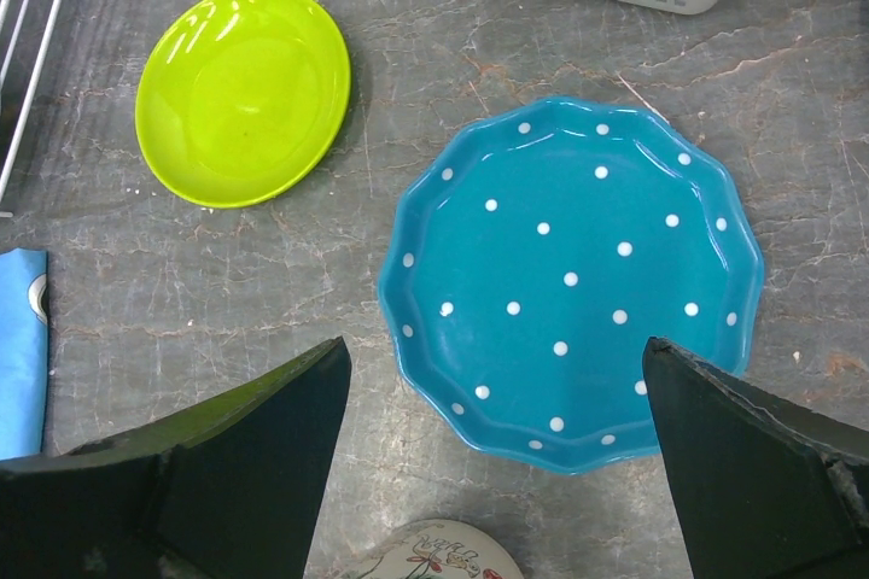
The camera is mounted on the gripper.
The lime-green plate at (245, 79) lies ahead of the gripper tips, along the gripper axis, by 0.246 m.
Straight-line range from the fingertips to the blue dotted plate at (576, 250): 0.148 m.
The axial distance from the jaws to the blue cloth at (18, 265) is 0.148 m.
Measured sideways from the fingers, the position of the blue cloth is 0.318 m left.
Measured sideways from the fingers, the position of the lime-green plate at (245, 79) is 0.168 m left.
